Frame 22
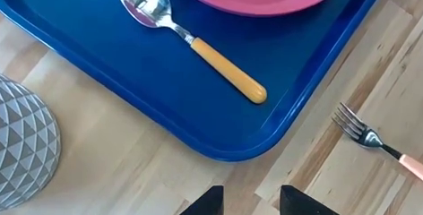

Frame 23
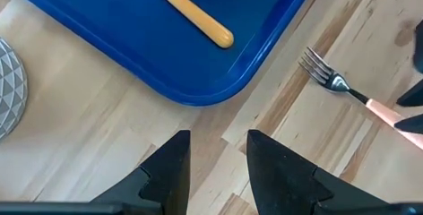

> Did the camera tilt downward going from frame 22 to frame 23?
yes
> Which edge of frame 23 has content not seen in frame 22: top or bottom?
bottom
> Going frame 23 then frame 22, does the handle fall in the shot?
yes
